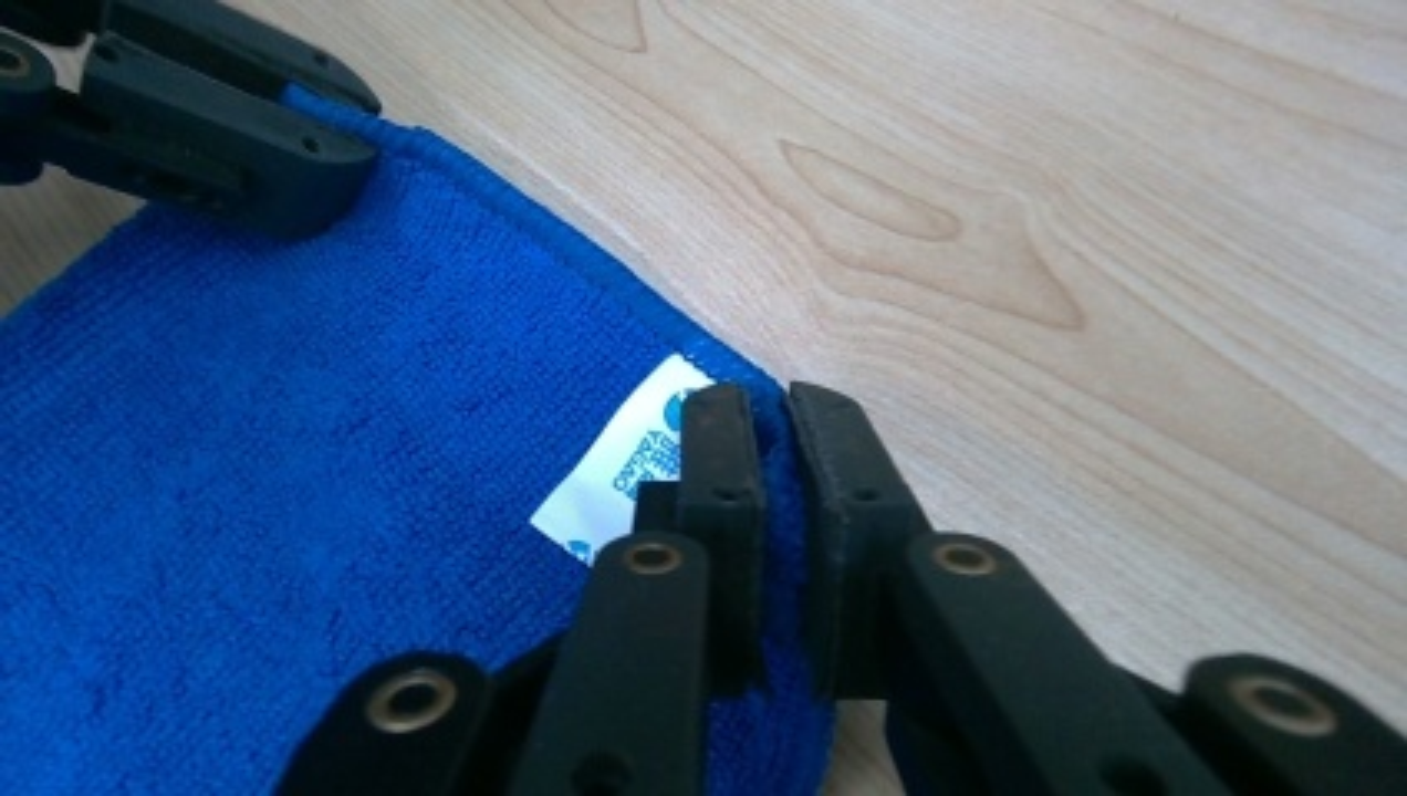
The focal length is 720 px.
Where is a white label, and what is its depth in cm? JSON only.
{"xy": [582, 515], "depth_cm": 9.4}
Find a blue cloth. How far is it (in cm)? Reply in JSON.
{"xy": [306, 412], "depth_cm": 10.3}
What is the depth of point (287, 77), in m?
0.125
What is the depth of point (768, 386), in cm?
10.5
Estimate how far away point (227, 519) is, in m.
0.098
